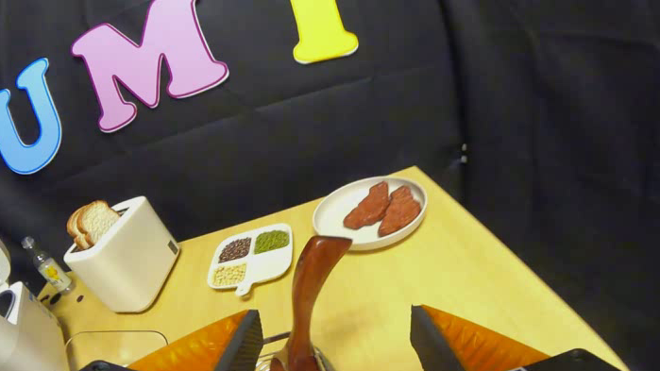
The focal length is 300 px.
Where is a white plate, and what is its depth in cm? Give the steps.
Position in the image: (330, 212)
Edges: (314, 228), (427, 199)
Apparent size = √((427 - 314)² + (228 - 199)²) = 117 px
Real size ≈ 20.3 cm
Distance = focal length × real size / apparent size = 300 × 20.3 / 117 = 52.1 cm
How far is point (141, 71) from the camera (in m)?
0.561
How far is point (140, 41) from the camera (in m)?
0.531
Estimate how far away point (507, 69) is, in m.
0.610
